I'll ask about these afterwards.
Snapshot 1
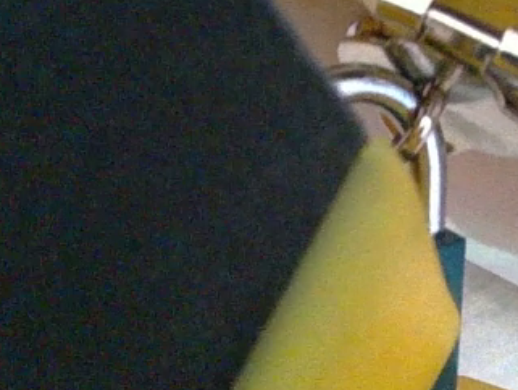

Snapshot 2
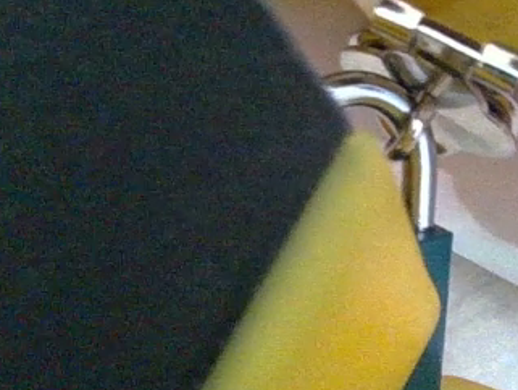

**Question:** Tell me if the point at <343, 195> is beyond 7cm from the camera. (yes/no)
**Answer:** no

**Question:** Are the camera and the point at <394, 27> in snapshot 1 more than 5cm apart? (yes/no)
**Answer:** yes

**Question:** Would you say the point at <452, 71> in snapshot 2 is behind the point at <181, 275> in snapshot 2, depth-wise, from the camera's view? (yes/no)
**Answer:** yes

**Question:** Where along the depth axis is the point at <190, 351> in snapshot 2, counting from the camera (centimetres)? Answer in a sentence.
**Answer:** The distance from the camera to the point at <190, 351> in snapshot 2 is 3.8cm.

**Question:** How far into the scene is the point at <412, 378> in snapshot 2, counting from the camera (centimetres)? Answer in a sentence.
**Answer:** Looking through the camera, the point at <412, 378> in snapshot 2 is about 7.3cm away.

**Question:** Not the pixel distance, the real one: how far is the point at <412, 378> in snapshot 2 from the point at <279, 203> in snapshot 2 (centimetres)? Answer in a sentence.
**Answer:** In the real scene, the point at <412, 378> in snapshot 2 and the point at <279, 203> in snapshot 2 are separated by 4.4cm, point to point.

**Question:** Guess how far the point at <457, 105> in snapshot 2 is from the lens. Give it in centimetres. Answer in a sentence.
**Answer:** Measured from the camera, the point at <457, 105> in snapshot 2 is 8.0cm away.

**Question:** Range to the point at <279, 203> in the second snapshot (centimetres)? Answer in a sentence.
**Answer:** From the lens, the point at <279, 203> in the second snapshot is about 3.8cm away.

